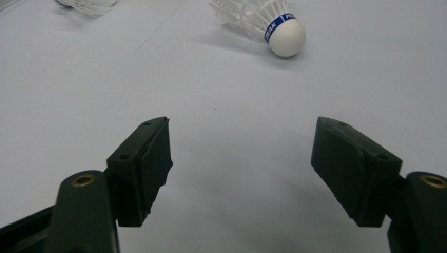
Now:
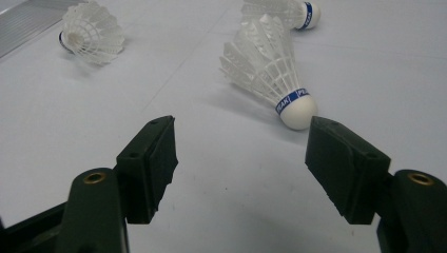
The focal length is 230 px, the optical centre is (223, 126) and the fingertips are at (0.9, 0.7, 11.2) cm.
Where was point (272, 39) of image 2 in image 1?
out of view
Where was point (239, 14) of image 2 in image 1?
out of view
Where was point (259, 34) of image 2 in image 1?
out of view
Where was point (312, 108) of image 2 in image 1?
[299, 31]
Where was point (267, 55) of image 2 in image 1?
out of view
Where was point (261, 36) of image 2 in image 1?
out of view
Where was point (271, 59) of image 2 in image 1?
out of view
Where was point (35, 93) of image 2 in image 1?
[29, 44]
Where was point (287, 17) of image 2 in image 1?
out of view
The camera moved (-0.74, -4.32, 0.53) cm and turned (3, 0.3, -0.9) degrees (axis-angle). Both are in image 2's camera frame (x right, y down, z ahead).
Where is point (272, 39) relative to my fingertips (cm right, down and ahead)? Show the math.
Same point in image 1: out of view, so can't triangulate
Depth by eye ≈ 16.1 cm
Right of the camera = (x - centre x) · depth / focal length = (272 - 223) · 16.1 / 230 = 3.4 cm
Down from the camera = (y - centre y) · depth / focal length = (39 - 126) · 16.1 / 230 = -6.1 cm
From the fingertips = (right, down, depth) - fingertips = (3.4, -6.1, 16.1) - (0.9, 0.7, 11.2) = (2.5, -6.8, 4.9) cm
Is that point where the fingertips would close? no
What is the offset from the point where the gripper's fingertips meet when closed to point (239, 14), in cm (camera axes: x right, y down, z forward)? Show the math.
Same point in image 1: out of view, so can't triangulate
Depth by eye ≈ 29.4 cm
Right of the camera ≈ 2.2 cm
Down from the camera ≈ -14.4 cm
From the fingertips = (right, down, depth) - fingertips = (2.2, -14.4, 29.4) - (0.9, 0.7, 11.2) = (1.3, -15.1, 18.2) cm
Is that point where the fingertips would close? no
